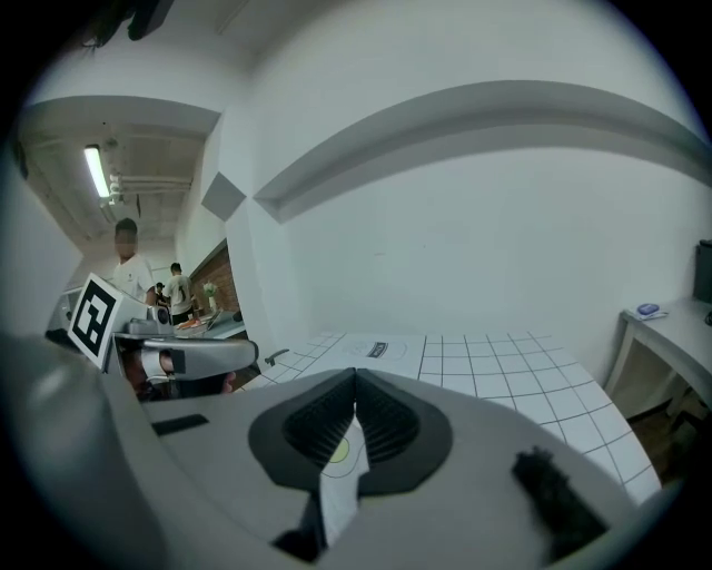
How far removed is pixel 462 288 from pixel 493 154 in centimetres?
45.7

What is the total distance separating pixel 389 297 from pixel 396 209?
0.33 meters

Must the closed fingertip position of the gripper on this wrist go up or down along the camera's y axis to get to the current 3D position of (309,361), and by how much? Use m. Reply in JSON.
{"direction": "down", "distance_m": 0.181}

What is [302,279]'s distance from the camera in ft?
2.88

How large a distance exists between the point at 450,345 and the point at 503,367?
0.513ft

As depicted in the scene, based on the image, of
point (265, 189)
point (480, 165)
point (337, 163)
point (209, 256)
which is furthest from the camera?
point (209, 256)

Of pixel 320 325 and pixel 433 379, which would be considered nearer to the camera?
pixel 433 379

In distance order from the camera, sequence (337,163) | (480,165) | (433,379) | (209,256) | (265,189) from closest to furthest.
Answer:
(433,379) → (480,165) → (337,163) → (265,189) → (209,256)

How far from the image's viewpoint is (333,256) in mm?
743

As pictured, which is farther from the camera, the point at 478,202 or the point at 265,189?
the point at 265,189

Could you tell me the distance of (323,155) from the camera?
1.831 ft

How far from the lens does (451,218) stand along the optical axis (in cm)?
48.1

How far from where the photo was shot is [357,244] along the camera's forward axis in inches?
26.35

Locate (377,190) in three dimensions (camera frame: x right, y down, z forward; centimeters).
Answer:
(7.6, -34.8, 58.2)

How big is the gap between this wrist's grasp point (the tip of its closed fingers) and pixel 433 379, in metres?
0.31

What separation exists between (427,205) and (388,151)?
10.09 inches

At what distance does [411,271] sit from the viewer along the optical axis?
22.98 inches

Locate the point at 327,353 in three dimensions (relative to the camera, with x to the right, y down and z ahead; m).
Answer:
(-0.094, 0.221, 0.504)

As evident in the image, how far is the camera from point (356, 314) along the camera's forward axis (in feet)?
2.44

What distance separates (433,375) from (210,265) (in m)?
2.49

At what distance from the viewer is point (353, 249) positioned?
68.6 cm

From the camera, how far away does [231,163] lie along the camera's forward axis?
2.099 feet

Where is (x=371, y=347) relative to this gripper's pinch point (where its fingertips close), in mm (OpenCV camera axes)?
(49, 146, 394)

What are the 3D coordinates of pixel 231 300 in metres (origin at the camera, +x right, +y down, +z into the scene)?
(-1.310, 0.171, 1.511)

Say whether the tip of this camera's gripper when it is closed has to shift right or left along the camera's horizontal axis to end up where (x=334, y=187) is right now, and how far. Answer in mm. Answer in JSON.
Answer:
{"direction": "left", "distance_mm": 94}

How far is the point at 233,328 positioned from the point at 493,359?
54.49 inches

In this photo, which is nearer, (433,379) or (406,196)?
(433,379)
